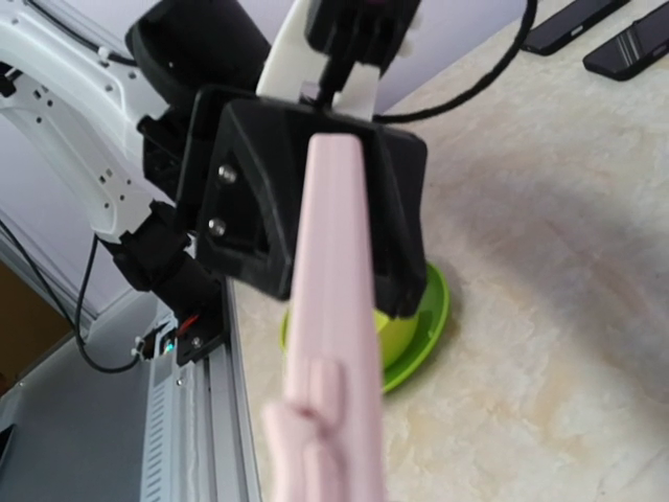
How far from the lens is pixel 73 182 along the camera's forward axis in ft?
1.629

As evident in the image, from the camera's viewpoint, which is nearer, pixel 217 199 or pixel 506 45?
pixel 217 199

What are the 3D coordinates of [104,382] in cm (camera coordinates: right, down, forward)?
(-29.6, 17.2, 65.8)

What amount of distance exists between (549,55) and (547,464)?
50.6 centimetres

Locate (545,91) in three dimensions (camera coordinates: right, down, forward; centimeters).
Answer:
(23.6, -17.5, 54.6)

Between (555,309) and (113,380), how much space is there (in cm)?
54.2

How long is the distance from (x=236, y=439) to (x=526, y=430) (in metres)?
0.245

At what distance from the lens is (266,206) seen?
15.8 centimetres

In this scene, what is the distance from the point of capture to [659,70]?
17.80 inches

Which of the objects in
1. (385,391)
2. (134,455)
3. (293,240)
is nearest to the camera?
(293,240)

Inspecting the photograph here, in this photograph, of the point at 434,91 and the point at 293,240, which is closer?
the point at 293,240

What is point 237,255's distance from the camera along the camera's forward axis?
0.184 m

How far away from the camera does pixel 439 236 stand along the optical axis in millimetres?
474

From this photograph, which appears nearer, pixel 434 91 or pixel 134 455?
pixel 134 455

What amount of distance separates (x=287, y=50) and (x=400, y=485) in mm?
257

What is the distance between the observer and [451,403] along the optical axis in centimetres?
33.7

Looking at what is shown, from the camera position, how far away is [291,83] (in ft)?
0.694

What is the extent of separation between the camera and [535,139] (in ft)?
1.621

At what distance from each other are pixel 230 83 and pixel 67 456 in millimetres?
529

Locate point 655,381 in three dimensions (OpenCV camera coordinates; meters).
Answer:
(0.180, 0.072, 0.262)

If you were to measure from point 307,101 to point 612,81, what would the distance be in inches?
16.36

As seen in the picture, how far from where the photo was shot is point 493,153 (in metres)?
0.519

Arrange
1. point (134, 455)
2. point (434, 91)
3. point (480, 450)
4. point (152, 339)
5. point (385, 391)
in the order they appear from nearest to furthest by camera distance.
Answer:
1. point (480, 450)
2. point (385, 391)
3. point (134, 455)
4. point (152, 339)
5. point (434, 91)
